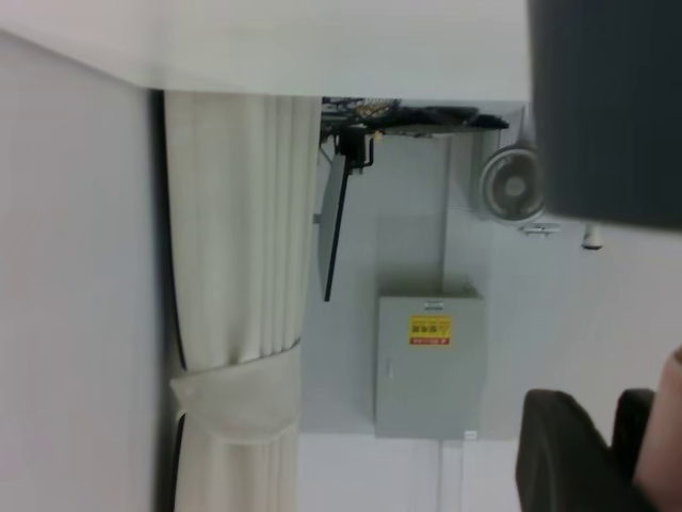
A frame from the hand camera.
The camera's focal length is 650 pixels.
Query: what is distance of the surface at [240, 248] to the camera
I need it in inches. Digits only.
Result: 29.8
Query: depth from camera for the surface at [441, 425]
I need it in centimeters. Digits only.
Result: 321.9
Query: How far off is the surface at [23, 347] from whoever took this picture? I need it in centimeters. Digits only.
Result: 46.3
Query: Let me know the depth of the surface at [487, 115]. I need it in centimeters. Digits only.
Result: 161.7
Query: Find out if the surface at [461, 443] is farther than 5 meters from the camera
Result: No
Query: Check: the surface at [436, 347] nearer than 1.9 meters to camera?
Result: No
